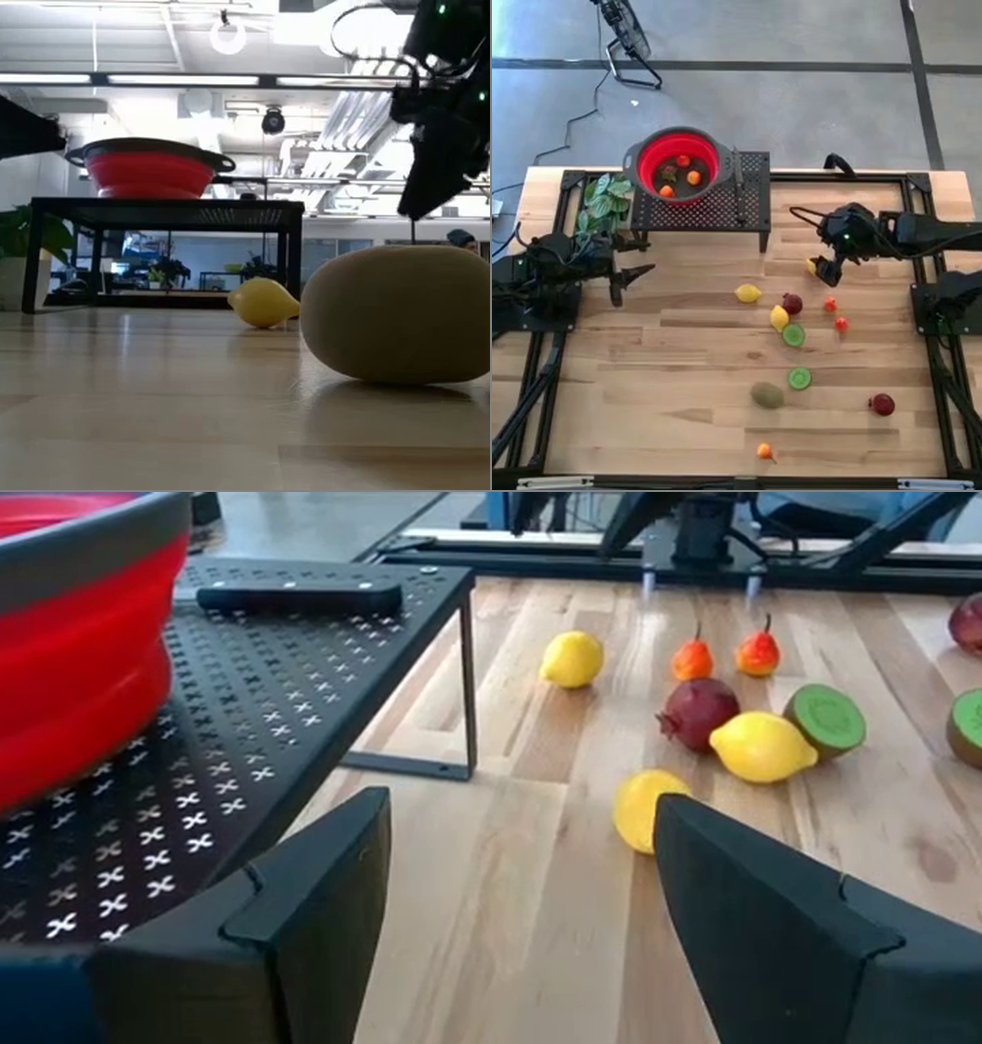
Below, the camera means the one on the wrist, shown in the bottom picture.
1. so is the slim dark knife seen at (296, 596) left of the tool tip or what
Return JSON.
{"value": true}
2. how far till the fingertips are even with the slim dark knife seen at (296, 596)
In mm, please. Return JSON.
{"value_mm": 212}
